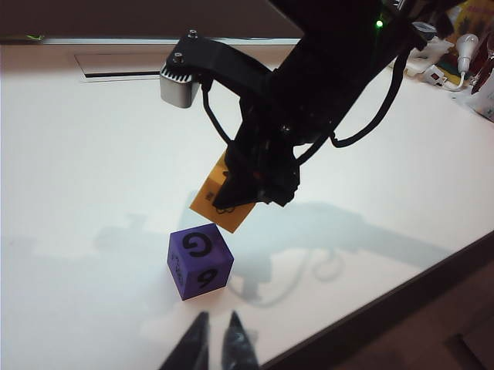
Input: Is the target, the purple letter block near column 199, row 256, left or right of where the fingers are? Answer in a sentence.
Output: Compared with the jaws, the purple letter block near column 199, row 256 is off to the left.
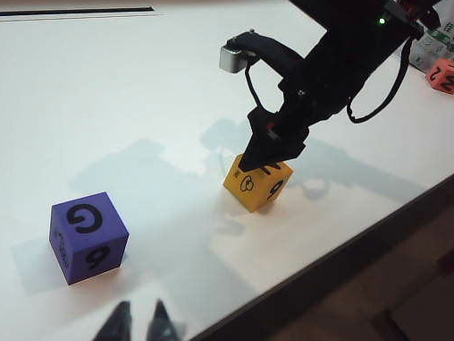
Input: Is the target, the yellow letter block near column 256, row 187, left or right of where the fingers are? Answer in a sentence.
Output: Compared with the jaws, the yellow letter block near column 256, row 187 is off to the right.
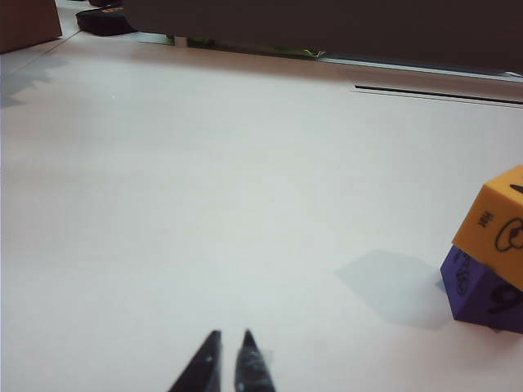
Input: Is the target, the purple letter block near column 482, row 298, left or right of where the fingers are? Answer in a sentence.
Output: Compared with the jaws, the purple letter block near column 482, row 298 is off to the right.
